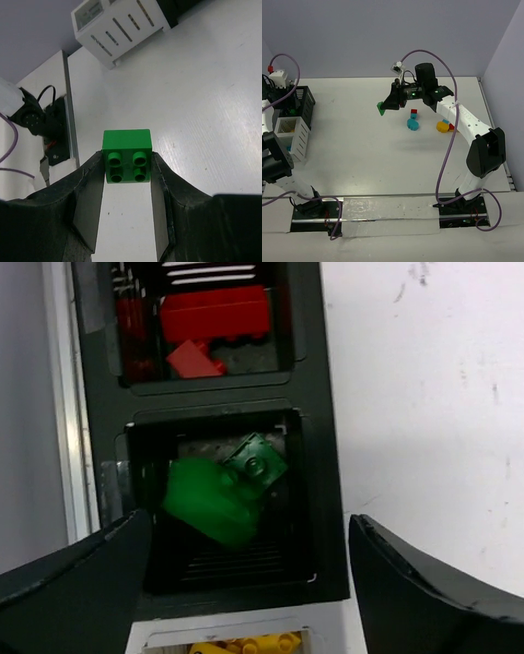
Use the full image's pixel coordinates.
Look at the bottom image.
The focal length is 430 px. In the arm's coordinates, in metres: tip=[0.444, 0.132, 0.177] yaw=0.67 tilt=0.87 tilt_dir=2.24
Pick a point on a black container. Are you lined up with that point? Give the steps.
Black container: pixel (322, 478)
Where the gripper would land if lowered straight down: (255, 497)
Error right in the image ≈ 0.030 m
Error up in the image ≈ 0.014 m
Image right, in the arm's axes = (cos(yaw), sin(yaw)) = (cos(0.67), sin(0.67)) = (0.784, 0.621)
Image up, in the arm's axes = (-sin(yaw), cos(yaw)) = (-0.621, 0.784)
Move = error right × image right + error up × image up = 0.030 × (0.784, 0.621) + 0.014 × (-0.621, 0.784) = (0.015, 0.030) m
Goal = tip + move = (0.444, 0.132) + (0.015, 0.030) = (0.459, 0.162) m
Length of the move = √(0.015² + 0.030²) = 0.034 m
Lined up (within 0.02 m)? 0.034 ≥ 0.02, so no
